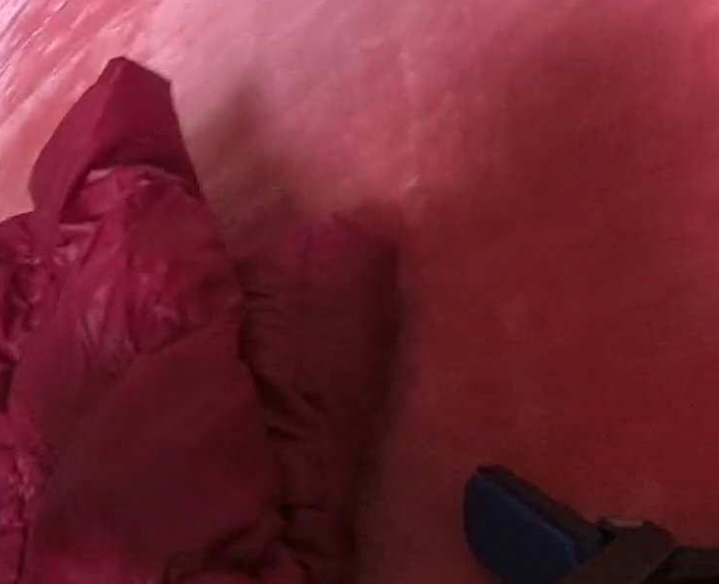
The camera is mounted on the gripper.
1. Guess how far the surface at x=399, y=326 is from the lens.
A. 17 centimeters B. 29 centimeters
A
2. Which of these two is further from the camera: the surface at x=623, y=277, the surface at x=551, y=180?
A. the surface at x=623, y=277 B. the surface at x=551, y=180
B
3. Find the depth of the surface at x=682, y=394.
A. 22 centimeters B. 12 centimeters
B
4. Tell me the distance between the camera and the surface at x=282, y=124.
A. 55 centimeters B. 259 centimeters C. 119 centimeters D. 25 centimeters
D
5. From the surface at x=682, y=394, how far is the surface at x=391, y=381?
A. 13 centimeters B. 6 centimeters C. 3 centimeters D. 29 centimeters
B
